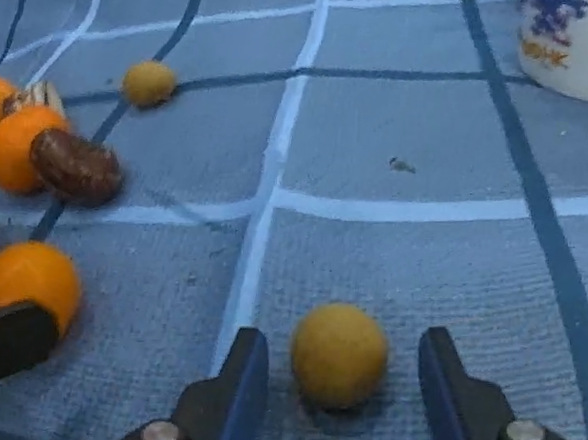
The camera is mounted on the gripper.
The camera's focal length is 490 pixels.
In the horizontal range covered by the fruit at [337, 341] and the orange at [37, 273], is the orange at [37, 273] at the left or right end?
left
Working up from the photo's lower edge, would the fruit at [337, 341] be met later than the orange at [37, 273]?
no
To find the fruit at [337, 341] in the image after spotting the orange at [37, 273], should I look left or right?
right
